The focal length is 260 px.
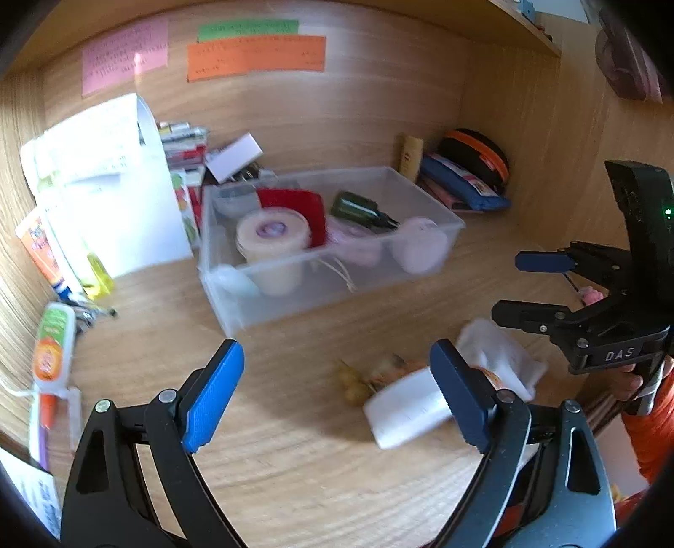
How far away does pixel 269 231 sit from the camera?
0.776 ft

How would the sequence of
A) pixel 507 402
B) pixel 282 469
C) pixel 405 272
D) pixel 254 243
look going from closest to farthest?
pixel 507 402 → pixel 282 469 → pixel 254 243 → pixel 405 272

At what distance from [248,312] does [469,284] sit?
0.271m

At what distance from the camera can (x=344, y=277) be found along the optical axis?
0.847 feet

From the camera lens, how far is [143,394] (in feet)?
0.560

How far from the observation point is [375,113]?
0.401 metres

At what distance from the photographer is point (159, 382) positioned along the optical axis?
184 millimetres

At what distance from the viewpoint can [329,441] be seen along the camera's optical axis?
0.562ft

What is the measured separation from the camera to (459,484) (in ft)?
0.459

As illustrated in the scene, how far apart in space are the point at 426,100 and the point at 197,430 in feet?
1.954

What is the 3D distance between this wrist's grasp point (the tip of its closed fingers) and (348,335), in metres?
0.118

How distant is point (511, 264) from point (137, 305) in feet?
1.751

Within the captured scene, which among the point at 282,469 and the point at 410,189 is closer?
the point at 282,469

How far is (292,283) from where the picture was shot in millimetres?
230

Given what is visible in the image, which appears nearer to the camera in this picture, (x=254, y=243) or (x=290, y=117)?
(x=254, y=243)

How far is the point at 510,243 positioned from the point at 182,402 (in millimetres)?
512

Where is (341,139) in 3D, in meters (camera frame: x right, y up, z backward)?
(0.012, 0.250, -0.414)

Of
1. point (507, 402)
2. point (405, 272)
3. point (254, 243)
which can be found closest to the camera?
point (507, 402)

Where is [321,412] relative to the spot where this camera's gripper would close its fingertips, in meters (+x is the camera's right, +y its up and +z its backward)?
(-0.010, -0.072, -0.058)

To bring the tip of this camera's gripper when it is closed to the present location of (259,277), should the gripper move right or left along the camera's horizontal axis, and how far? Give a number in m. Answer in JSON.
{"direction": "left", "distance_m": 0.061}

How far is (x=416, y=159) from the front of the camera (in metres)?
0.444

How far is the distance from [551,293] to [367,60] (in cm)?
49.4

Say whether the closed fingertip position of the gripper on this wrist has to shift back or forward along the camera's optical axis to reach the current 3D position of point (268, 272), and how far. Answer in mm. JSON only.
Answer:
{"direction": "forward", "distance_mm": 75}

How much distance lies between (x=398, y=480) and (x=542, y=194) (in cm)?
55.7

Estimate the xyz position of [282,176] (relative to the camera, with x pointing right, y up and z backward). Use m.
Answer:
(-0.068, 0.134, -0.315)

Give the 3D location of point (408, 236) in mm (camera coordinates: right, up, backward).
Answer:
(73, 43, -248)
